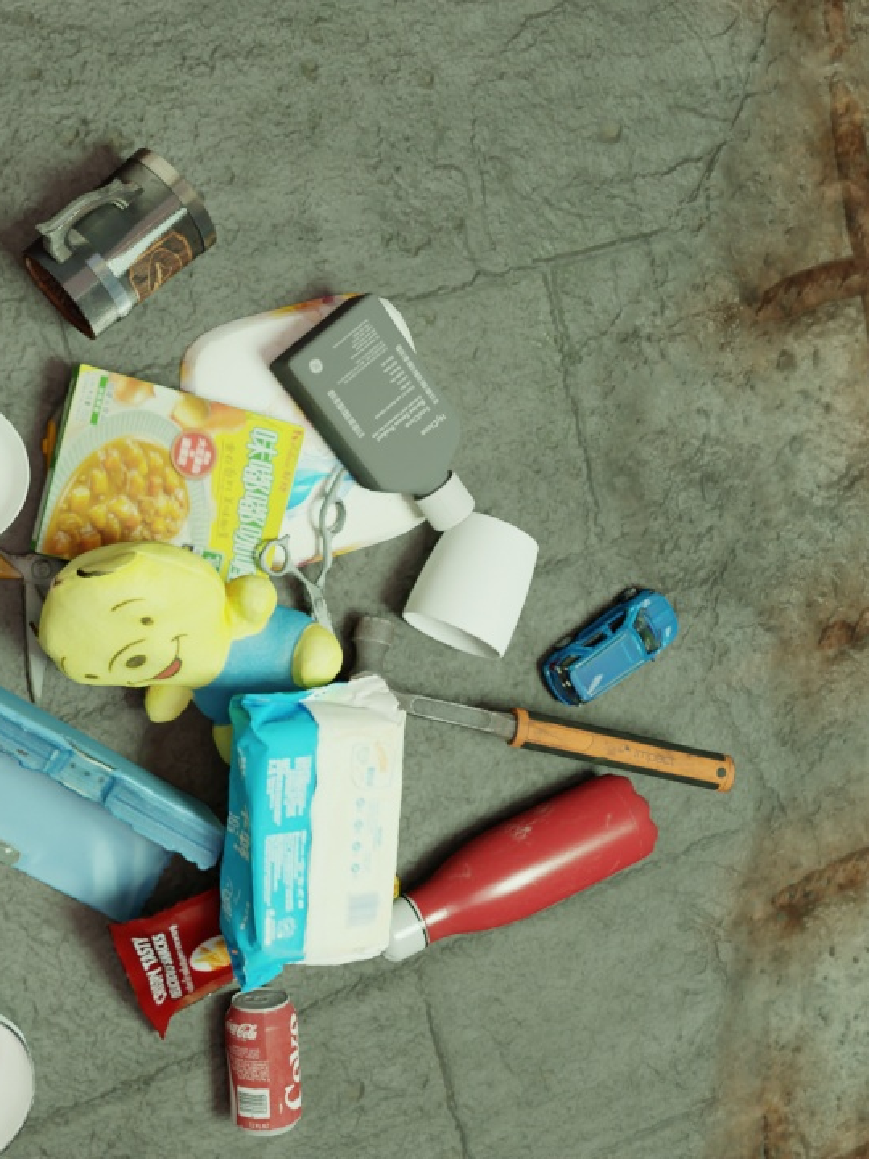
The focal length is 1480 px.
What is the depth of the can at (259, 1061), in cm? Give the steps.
Opposite edges: (258, 988), (268, 1136)
Physical size: about 11.0 cm
Apparent size = sqrt((268 - 258)^2 + (1136 - 988)^2) = 148 px
Distance = focal length * physical size / apparent size = 1480 * 11.0 / 148 = 110.0 cm
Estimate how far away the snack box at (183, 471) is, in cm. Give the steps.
Opposite edges: (44, 454), (284, 516)
Physical size: about 17.3 cm
Apparent size = sqrt((284 - 44)^2 + (516 - 454)^2) = 248 px
Distance = focal length * physical size / apparent size = 1480 * 17.3 / 248 = 103.2 cm
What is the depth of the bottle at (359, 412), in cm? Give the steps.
Opposite edges: (317, 324), (466, 518)
Physical size: about 17.7 cm
Apparent size = sqrt((466 - 317)^2 + (518 - 324)^2) = 245 px
Distance = focal length * physical size / apparent size = 1480 * 17.7 / 245 = 106.9 cm
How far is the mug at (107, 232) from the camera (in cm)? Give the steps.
Opposite edges: (47, 298), (189, 184)
Physical size: about 12.0 cm
Apparent size = sqrt((189 - 47)^2 + (298 - 184)^2) = 182 px
Distance = focal length * physical size / apparent size = 1480 * 12.0 / 182 = 97.6 cm
